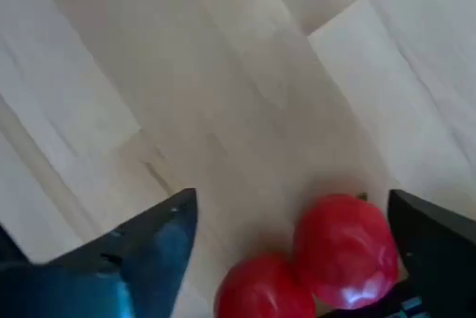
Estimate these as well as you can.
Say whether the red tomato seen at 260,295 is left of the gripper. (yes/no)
yes

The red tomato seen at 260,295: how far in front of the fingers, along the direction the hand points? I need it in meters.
0.050 m

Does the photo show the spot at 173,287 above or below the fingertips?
below

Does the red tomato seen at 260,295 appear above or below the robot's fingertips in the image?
below

